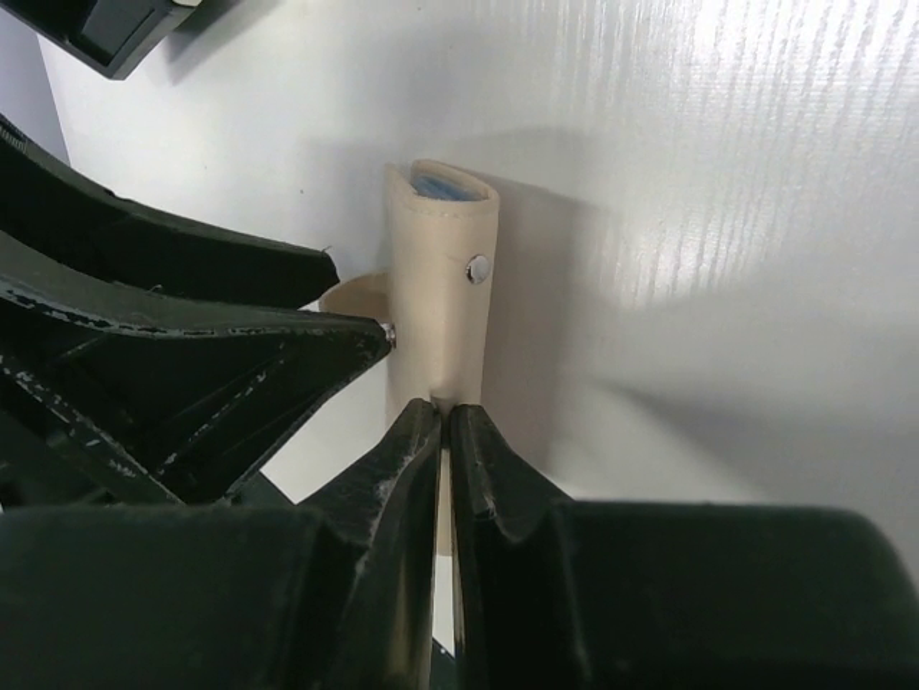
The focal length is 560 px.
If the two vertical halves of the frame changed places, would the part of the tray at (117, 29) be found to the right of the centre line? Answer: yes
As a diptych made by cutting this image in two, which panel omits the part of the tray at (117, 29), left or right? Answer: right
